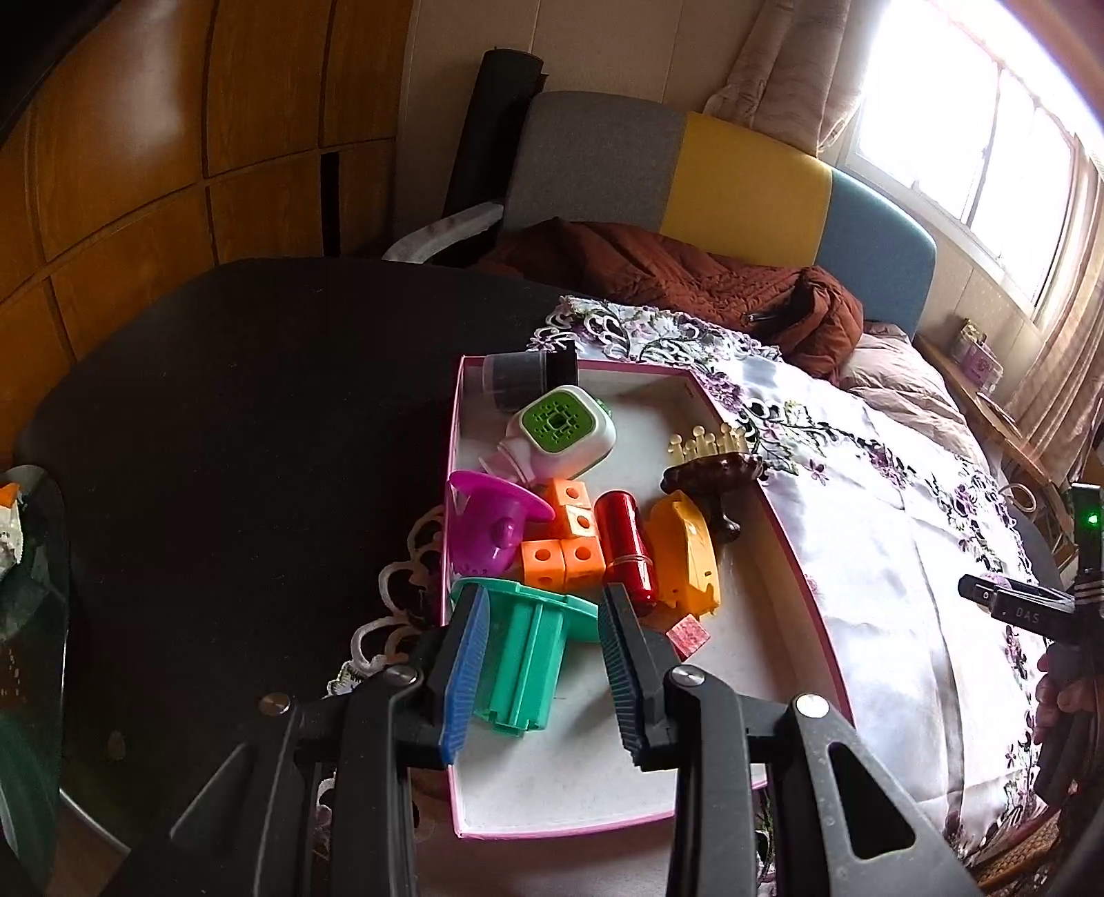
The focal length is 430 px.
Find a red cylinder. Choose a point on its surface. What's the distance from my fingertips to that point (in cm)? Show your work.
Where the fingertips would meet: at (541, 592), depth ≈ 13.1 cm
Red cylinder: at (624, 544), depth ≈ 21.4 cm
Forward = object depth - fingertip depth = 21.4 - 13.1 = 8.3 cm
Right of the fingertips ≈ 4.3 cm
Down from the fingertips ≈ -0.3 cm
Distance = sqrt(forward^2 + right^2 + down^2) = sqrt(8.3^2 + 4.3^2 + (-0.3)^2) = 9.4 cm
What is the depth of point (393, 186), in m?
1.112
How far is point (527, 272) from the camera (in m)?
0.740
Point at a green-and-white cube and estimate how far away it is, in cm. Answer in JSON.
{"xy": [566, 430], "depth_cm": 23.7}
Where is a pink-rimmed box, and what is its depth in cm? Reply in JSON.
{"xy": [785, 555], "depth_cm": 21.7}
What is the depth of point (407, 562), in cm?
21.5
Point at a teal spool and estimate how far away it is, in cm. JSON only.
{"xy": [527, 655], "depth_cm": 15.5}
